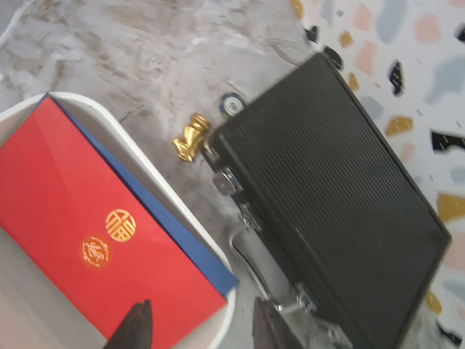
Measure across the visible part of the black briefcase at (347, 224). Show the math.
True span: about 29.2 cm
Edges: (255, 99), (414, 315)
Span in the image = sqrt((414 - 255)^2 + (315 - 99)^2) = 268 px
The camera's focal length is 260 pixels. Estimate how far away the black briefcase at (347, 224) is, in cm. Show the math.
Distance from the camera = focal length * true span / span in the image = 260 * 29.2 / 268 = 28.3 cm
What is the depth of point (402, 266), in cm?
30.6
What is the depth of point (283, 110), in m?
0.298
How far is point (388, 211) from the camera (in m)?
0.318
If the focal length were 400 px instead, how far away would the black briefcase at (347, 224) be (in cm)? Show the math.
Distance from the camera = focal length * true span / span in the image = 400 * 29.2 / 268 = 43.6 cm
